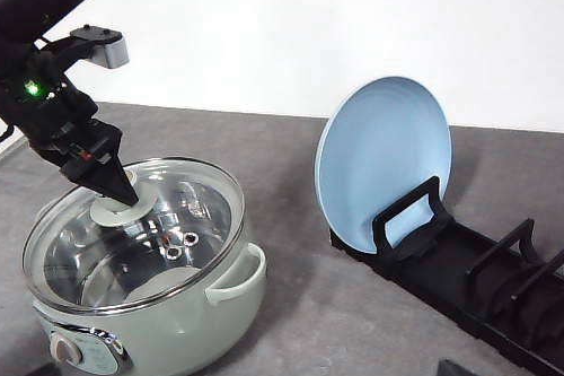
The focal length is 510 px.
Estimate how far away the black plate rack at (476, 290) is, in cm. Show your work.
True span ≈ 13.0 cm
Edges: (463, 329), (532, 222)
Span in the image = √((532 − 463)² + (329 − 222)²) = 127 px
Depth = focal length × true span ÷ span in the image = 510 × 13.0 ÷ 127 = 52.2 cm
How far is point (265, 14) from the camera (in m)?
0.819
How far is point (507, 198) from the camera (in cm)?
66.2
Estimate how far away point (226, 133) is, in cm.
91.6
